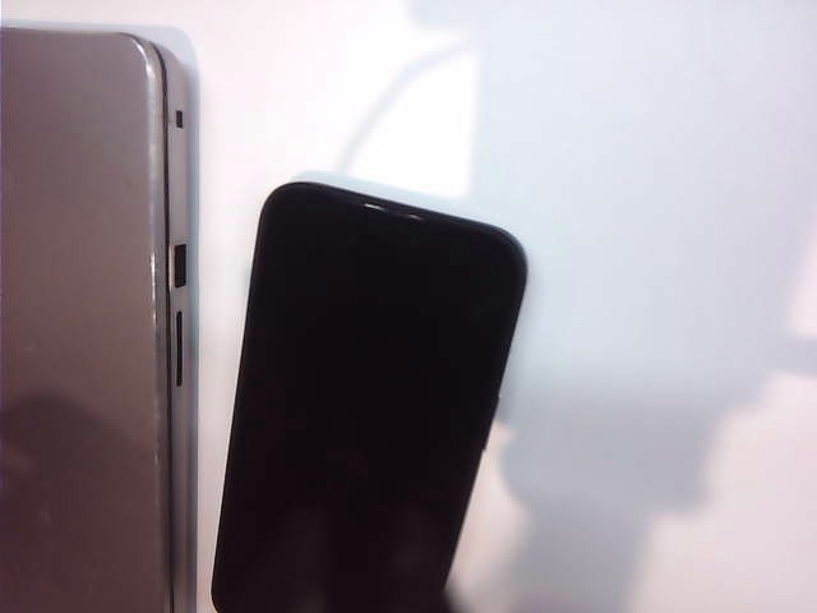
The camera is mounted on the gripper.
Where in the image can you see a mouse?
not in frame

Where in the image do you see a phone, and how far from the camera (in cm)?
(370, 396), 18.0 cm

